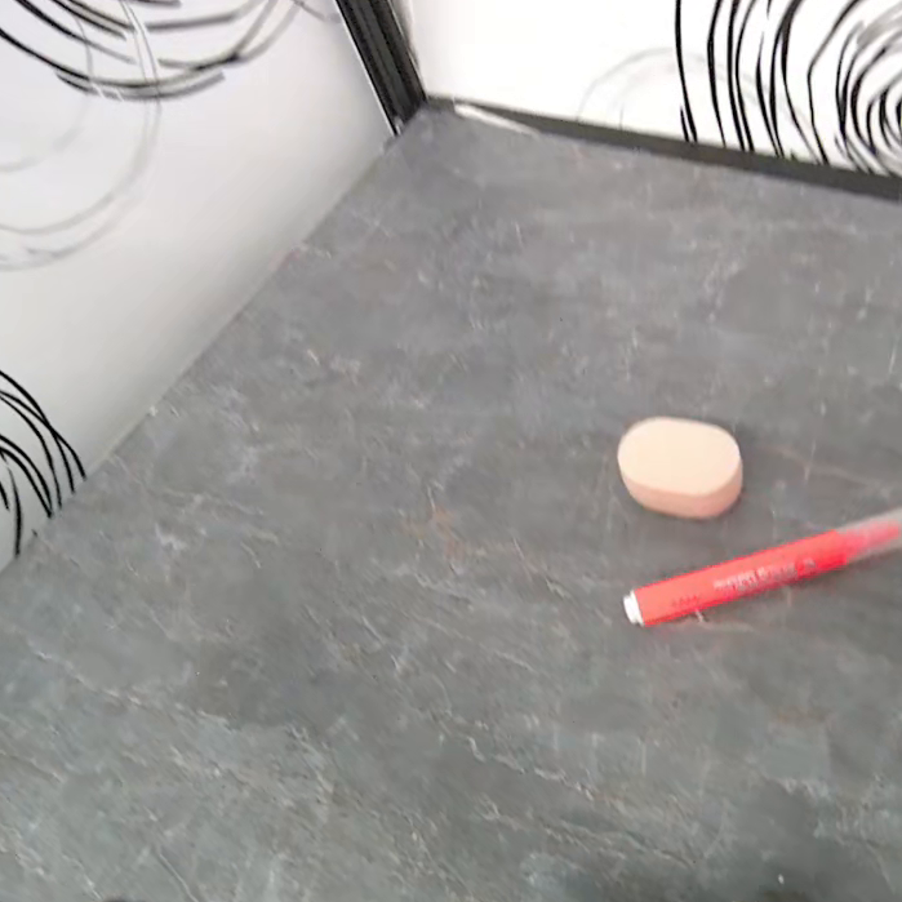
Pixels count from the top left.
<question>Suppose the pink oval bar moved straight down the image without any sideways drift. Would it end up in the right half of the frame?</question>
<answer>yes</answer>
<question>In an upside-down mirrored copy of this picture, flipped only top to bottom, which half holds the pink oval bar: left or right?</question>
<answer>right</answer>
